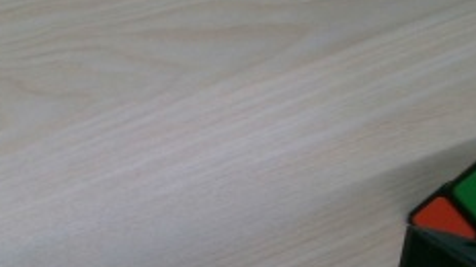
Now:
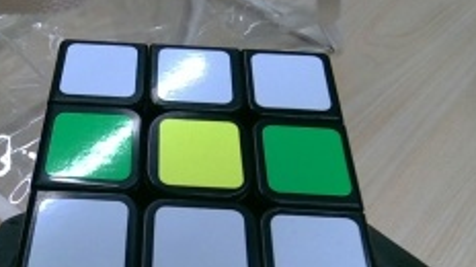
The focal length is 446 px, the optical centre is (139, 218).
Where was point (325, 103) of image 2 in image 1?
moved
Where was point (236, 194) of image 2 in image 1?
moved
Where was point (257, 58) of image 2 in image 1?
out of view
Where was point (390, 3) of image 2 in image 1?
out of view
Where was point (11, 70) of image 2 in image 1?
out of view
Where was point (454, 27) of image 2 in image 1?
out of view
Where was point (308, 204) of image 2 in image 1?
moved
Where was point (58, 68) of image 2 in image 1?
moved
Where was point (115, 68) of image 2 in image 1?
out of view
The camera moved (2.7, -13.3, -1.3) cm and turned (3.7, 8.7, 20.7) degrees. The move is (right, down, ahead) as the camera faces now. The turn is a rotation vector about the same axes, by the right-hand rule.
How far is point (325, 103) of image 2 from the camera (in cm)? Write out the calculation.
In image 1: it moved, so can't triangulate
Depth by eye: about 8.7 cm
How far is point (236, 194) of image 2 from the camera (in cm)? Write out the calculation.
In image 1: it moved, so can't triangulate
Depth by eye: about 7.8 cm
